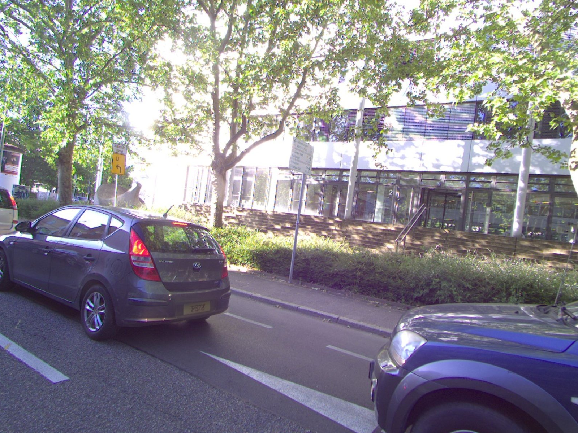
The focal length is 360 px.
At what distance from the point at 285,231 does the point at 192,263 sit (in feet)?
44.2

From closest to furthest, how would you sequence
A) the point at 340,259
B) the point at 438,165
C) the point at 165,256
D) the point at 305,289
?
the point at 165,256 < the point at 305,289 < the point at 340,259 < the point at 438,165

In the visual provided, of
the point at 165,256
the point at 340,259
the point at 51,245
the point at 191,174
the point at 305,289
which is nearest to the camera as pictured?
the point at 165,256

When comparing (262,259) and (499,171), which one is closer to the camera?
(262,259)

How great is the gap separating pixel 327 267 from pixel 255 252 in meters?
2.20

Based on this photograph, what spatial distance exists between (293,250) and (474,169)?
1409 cm

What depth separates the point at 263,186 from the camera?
36.6m

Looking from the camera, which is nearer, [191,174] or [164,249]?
[164,249]

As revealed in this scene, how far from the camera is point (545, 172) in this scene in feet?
56.7

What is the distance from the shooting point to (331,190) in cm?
3292

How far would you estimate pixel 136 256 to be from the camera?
396 cm

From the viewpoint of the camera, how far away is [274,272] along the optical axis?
9858mm

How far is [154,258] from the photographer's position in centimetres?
392

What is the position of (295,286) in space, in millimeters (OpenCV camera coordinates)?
(162, 1701, 8957)

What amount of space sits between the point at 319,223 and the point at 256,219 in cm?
384

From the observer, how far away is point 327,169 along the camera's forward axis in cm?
2384

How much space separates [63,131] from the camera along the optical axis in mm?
17275

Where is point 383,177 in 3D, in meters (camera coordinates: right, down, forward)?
(5.80, -2.29, 21.89)

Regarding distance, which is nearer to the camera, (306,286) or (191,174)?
(306,286)

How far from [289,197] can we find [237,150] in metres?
13.5

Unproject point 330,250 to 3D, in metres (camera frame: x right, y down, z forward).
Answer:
(1.20, 0.94, 10.24)

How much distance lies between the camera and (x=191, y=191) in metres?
31.7

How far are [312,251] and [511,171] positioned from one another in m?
13.7
